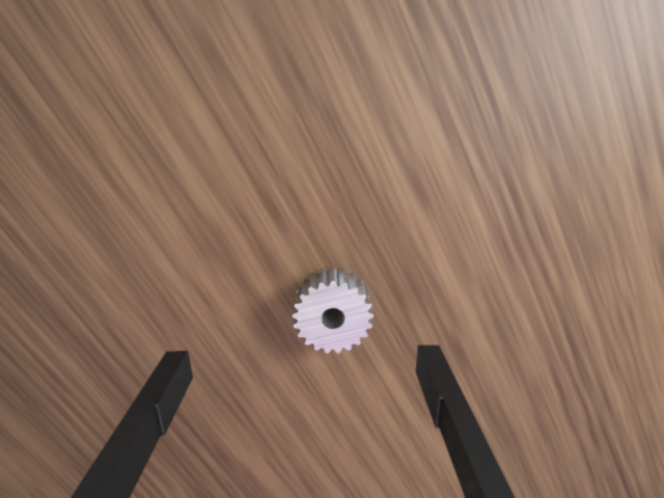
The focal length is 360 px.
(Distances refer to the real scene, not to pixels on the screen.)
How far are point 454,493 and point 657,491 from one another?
157mm

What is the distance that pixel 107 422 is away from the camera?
0.835ft

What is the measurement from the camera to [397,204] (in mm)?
208

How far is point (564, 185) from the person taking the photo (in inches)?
8.09

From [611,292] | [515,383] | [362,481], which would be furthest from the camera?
[362,481]

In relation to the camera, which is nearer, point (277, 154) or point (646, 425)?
point (277, 154)

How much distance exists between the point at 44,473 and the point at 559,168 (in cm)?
40.7

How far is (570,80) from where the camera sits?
0.188 m

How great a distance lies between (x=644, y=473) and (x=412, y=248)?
0.856 ft

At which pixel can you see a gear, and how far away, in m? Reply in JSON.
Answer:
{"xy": [332, 322], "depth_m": 0.215}

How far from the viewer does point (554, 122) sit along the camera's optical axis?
195 mm

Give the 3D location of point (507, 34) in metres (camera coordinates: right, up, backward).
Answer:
(0.088, 0.108, -0.182)

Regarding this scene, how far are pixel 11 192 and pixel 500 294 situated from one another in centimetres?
29.3

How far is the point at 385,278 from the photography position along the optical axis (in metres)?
0.222

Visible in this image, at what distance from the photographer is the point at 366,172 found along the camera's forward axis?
0.202 meters

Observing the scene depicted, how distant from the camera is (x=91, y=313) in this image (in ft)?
0.748

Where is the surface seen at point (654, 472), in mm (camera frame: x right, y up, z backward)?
(244, -169, -274)
